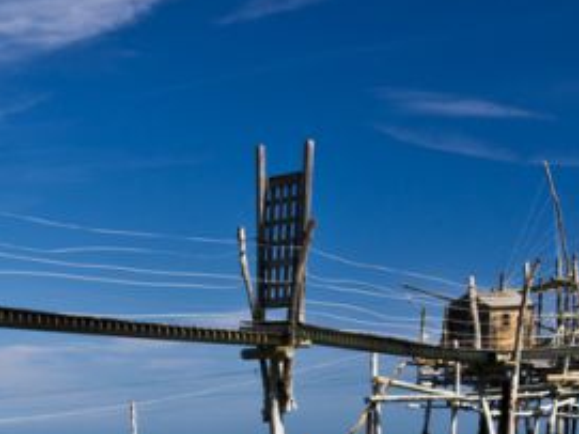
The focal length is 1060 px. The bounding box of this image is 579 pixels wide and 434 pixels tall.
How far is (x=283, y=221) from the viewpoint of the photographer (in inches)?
946

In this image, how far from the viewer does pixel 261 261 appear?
24.4 meters

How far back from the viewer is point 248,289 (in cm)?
2447

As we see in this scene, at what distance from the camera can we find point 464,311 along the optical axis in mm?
43959

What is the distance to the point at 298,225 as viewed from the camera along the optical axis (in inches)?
934

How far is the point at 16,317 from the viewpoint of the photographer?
20.3 meters

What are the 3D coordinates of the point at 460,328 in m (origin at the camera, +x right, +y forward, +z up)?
(7.05, 44.02, -4.64)

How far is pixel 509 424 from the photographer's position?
30.8 m

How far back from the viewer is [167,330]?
75.3ft

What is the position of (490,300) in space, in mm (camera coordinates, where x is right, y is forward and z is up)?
(7855, 41905, -3320)

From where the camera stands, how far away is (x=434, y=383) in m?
53.5
